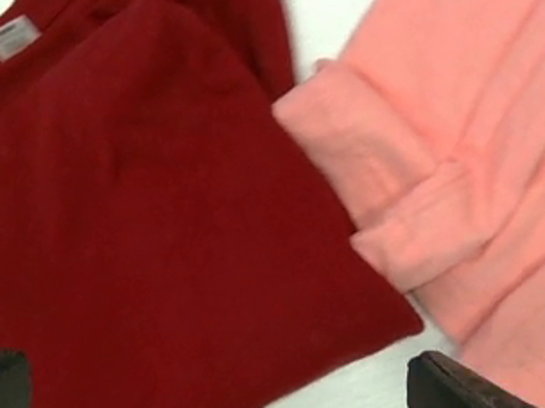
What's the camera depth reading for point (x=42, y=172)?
34.2 cm
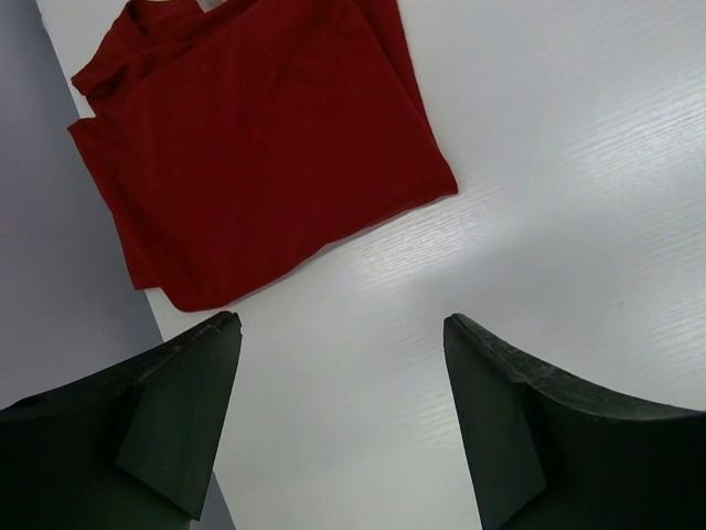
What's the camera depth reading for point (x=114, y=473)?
7.5 cm
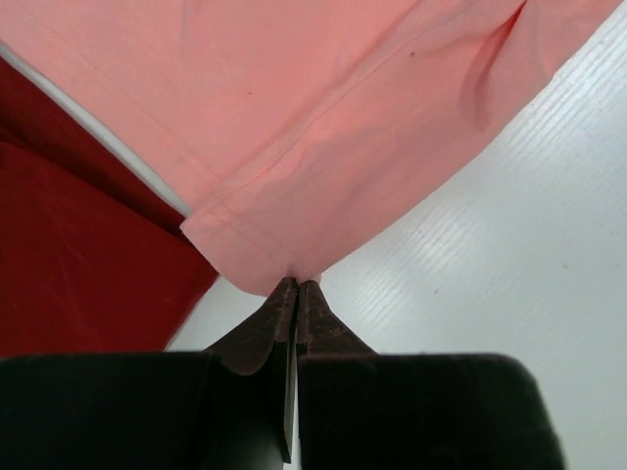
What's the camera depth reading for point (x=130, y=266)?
23.7 cm
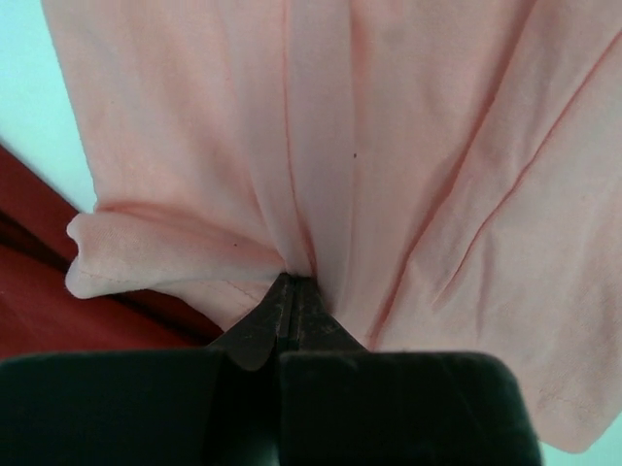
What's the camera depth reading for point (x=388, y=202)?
12.8 cm
